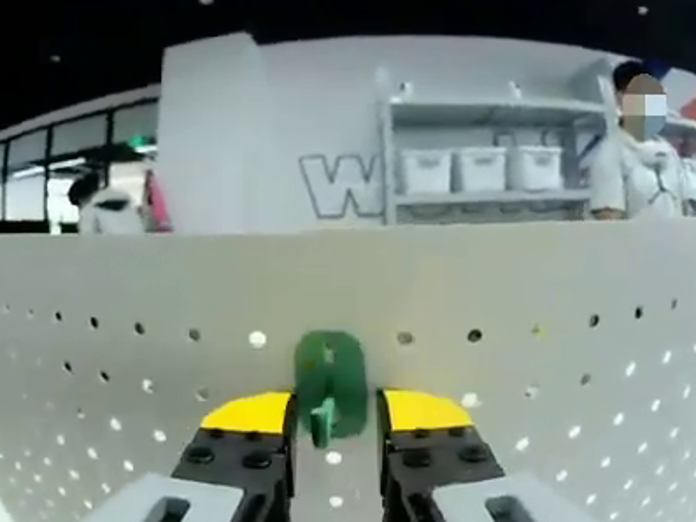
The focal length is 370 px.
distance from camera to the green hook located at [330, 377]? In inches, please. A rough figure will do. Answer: 5 in
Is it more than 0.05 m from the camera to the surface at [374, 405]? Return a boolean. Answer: true
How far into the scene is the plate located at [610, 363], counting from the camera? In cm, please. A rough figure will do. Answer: 12 cm
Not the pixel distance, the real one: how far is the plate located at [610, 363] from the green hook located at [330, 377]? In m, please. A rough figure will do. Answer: 0.12 m
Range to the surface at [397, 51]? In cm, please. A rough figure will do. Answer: 250 cm
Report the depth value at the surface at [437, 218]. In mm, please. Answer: 2449 mm
